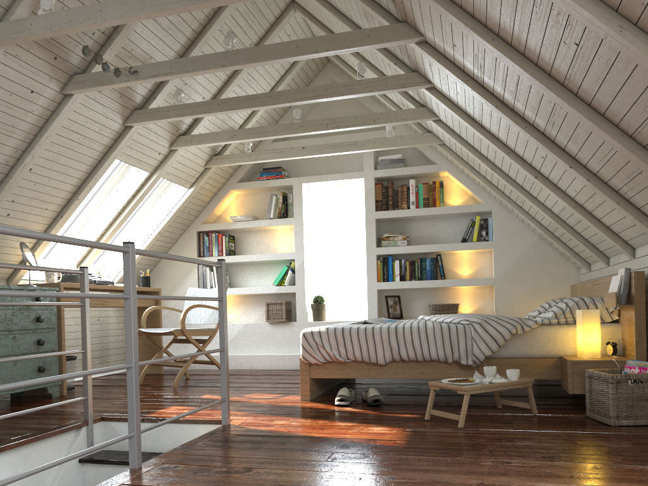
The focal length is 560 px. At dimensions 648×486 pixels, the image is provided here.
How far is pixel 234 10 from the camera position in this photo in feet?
13.3

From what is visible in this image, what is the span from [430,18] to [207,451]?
6.87 ft

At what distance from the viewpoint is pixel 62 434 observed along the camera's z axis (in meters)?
2.75

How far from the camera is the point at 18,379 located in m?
3.45

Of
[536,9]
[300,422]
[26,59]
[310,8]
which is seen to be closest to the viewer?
[536,9]

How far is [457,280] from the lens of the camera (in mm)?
4966

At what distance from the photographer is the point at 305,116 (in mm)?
5727

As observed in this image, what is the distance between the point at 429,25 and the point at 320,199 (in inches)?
122

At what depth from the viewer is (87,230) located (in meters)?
4.70

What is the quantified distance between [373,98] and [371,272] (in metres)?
1.60

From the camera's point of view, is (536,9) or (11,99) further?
(11,99)

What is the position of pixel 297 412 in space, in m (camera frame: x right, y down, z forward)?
(-0.15, 0.93, 2.97)

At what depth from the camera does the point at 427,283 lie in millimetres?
5030

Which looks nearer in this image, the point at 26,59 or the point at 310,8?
the point at 26,59

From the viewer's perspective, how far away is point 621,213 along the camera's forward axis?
2.79 meters

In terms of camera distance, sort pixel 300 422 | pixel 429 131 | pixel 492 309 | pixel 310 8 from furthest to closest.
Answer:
pixel 492 309 > pixel 429 131 > pixel 310 8 > pixel 300 422

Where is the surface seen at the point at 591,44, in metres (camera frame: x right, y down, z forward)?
(0.81, -0.59, 1.77)

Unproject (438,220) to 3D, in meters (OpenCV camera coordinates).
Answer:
(1.07, -0.21, 5.27)

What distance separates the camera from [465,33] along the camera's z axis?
8.05ft

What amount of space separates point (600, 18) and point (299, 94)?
7.58 feet

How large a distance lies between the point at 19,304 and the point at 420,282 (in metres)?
3.39

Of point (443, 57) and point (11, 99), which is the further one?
point (11, 99)

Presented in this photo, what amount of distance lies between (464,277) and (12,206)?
3677 mm
